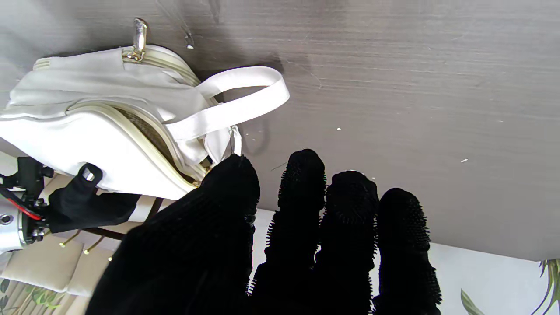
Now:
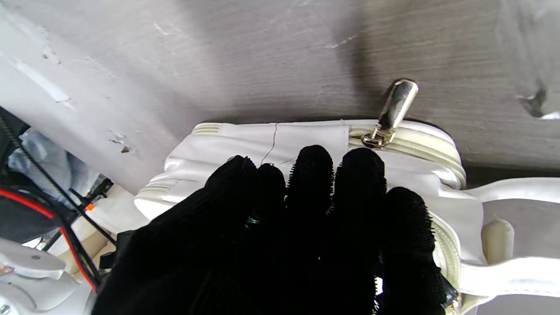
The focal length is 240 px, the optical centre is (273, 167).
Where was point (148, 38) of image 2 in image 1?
out of view
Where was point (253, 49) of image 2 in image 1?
out of view
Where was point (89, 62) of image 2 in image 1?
out of view
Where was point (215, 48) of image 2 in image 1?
out of view
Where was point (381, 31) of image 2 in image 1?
out of view
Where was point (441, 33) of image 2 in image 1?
out of view
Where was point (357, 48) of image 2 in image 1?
out of view
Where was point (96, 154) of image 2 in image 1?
out of view
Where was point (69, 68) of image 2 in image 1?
out of view
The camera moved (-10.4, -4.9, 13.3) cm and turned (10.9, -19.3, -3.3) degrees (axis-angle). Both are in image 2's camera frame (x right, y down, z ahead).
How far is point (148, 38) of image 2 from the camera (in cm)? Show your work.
In image 1: out of view, so can't triangulate
Depth ≈ 16.8 cm
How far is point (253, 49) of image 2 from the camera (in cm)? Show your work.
In image 1: out of view, so can't triangulate
Depth ≈ 13.6 cm
